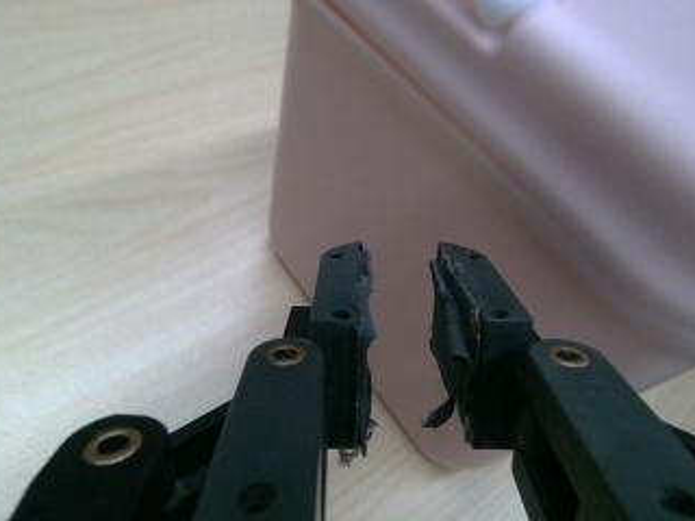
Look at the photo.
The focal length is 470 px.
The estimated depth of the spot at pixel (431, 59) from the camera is 11.0 centimeters.
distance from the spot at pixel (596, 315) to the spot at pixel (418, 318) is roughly 6.8 centimeters
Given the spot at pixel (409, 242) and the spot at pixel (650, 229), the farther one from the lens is the spot at pixel (409, 242).
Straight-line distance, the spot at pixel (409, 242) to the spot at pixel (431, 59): 5.0 centimeters.
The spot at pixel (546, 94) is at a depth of 9.6 centimeters.
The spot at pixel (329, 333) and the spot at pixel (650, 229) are 6.5 centimeters apart.
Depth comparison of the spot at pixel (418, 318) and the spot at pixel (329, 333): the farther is the spot at pixel (418, 318).
